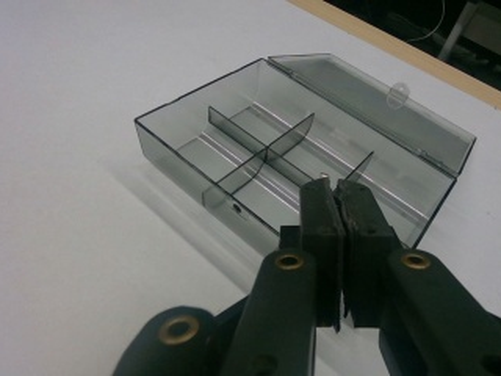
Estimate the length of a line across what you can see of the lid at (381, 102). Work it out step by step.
True span ≈ 19.6 cm
Endpoints: (305, 55), (467, 156)
Span in the image = √((467 − 305)² + (156 − 55)²) = 191 px
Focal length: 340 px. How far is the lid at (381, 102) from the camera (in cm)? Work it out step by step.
Depth = focal length × true span ÷ span in the image = 340 × 19.6 ÷ 191 = 34.9 cm
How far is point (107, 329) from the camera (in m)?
0.177
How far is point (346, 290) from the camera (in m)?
0.081
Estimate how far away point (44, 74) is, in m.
0.288
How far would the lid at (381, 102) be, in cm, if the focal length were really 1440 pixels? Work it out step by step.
Depth = focal length × true span ÷ span in the image = 1440 × 19.6 ÷ 191 = 147.8 cm
